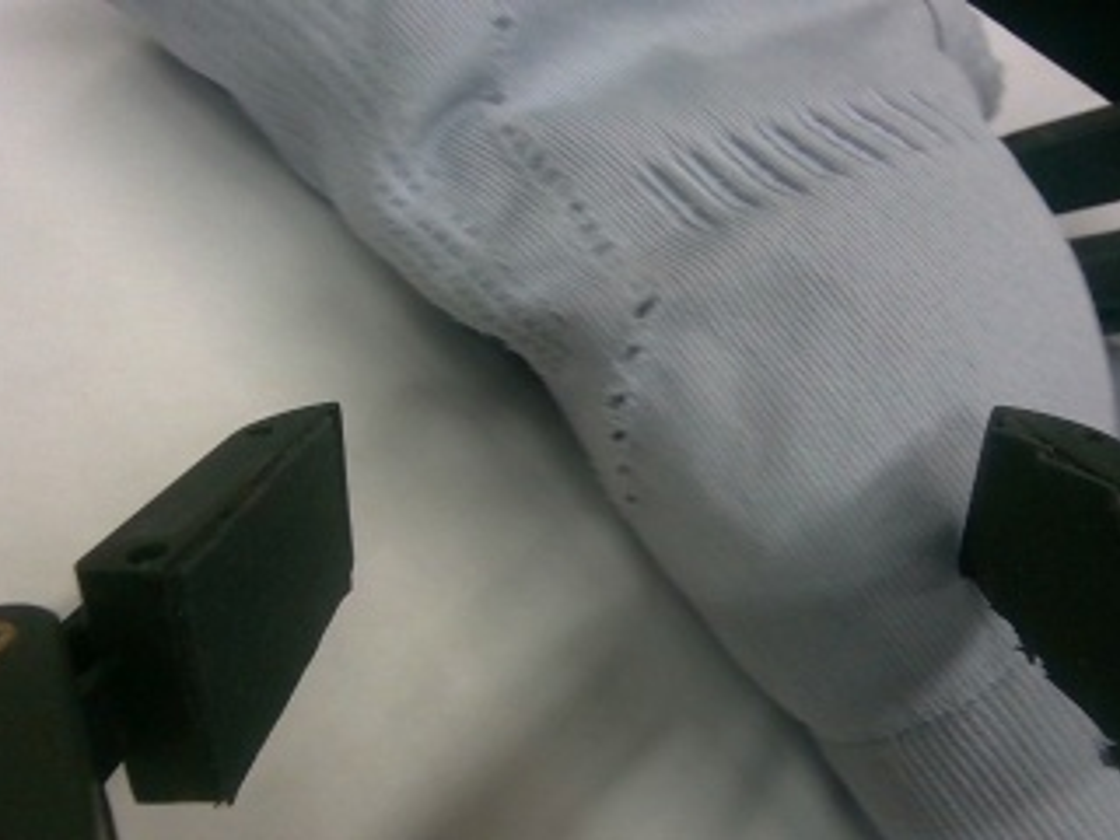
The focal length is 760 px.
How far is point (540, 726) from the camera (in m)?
0.129
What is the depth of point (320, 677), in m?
0.123
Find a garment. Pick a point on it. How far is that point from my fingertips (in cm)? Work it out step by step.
Where the fingertips would meet: at (657, 465), depth ≈ 11.2 cm
Garment: at (694, 187), depth ≈ 13.3 cm
Ahead = object depth − fingertip depth = 13.3 − 11.2 = 2.1 cm
Right of the fingertips ≈ 0.9 cm
Down from the fingertips ≈ -4.8 cm
Total distance = √(ahead² + right² + down²) = √(2.1² + 0.9² + (-4.8)²) = 5.3 cm
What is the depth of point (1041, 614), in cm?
8.4
